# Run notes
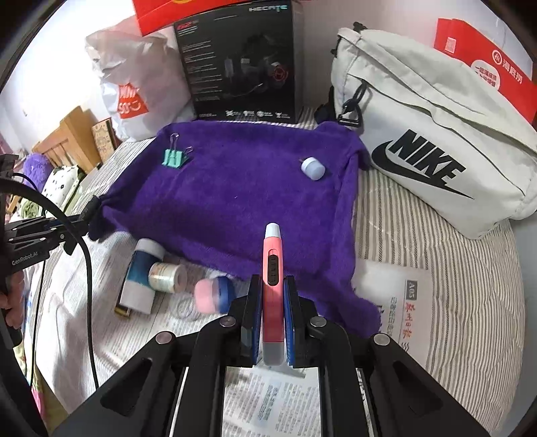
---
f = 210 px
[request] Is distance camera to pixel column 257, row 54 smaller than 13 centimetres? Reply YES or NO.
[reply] NO
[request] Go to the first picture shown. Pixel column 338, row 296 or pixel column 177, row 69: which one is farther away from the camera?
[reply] pixel column 177, row 69
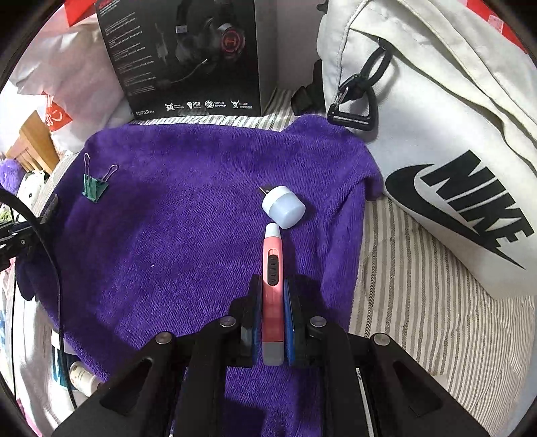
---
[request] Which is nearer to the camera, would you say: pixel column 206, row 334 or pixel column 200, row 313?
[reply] pixel column 206, row 334
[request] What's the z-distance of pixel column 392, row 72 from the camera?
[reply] 8.0 centimetres
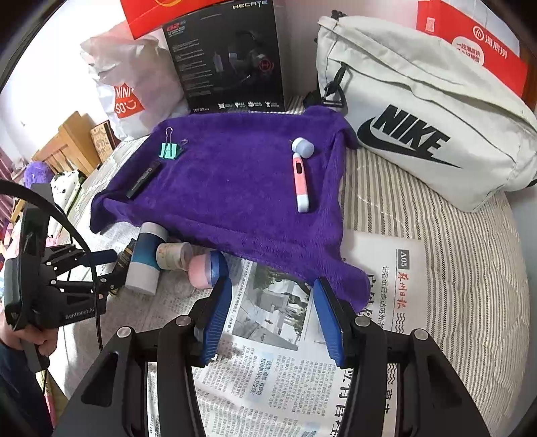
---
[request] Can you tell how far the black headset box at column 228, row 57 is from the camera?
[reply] 26.1 centimetres
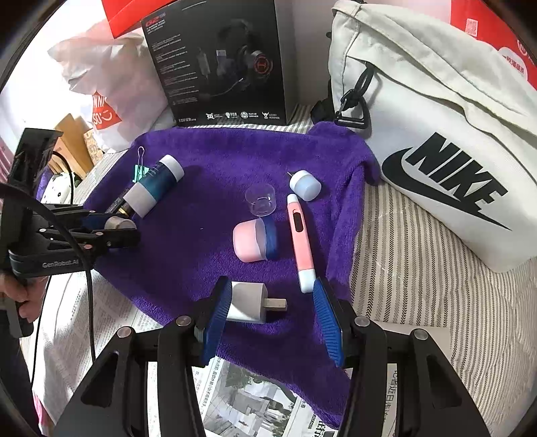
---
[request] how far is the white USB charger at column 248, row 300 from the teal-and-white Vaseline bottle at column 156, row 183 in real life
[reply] 16.7 centimetres
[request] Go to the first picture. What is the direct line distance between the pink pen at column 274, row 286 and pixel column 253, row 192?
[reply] 16.4 centimetres
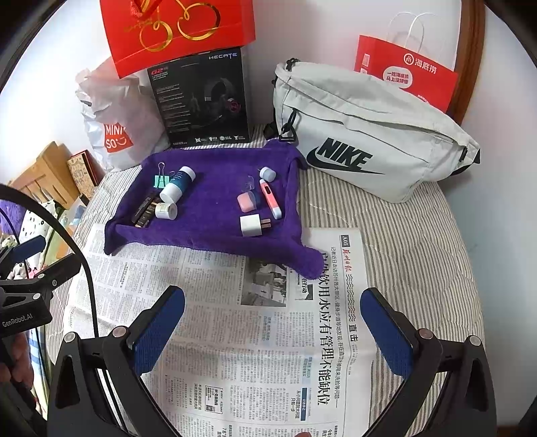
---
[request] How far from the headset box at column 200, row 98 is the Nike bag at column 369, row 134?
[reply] 34.4 centimetres
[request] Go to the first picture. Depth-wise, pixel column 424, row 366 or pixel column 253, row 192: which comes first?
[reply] pixel column 424, row 366
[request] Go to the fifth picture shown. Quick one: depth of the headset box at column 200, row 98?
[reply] 36.0 centimetres
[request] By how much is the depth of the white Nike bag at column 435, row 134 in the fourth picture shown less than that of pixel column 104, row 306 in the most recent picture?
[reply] 13.7 centimetres
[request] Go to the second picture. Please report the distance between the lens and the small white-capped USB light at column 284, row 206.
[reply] 13.2 centimetres
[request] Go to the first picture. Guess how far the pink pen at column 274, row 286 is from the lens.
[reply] 10.9 centimetres
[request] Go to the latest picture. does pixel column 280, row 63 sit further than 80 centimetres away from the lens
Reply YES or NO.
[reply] NO
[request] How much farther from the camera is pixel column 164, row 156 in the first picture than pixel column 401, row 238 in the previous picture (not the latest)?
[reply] 14.5 centimetres
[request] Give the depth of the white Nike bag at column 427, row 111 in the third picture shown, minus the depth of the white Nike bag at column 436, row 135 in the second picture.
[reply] 7.2 centimetres
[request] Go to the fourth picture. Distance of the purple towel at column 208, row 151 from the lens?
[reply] 24.9 centimetres
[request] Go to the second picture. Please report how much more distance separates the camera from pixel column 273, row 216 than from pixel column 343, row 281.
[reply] 3.5 centimetres
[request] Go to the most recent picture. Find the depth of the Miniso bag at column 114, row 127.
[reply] 32.0 centimetres
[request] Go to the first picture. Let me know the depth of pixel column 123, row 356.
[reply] 14.9 centimetres
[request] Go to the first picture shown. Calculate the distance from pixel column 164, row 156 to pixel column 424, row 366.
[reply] 46.7 centimetres
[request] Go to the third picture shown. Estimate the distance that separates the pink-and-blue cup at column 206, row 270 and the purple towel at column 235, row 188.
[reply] 11.2 centimetres
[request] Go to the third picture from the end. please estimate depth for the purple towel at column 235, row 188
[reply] 24.9 centimetres
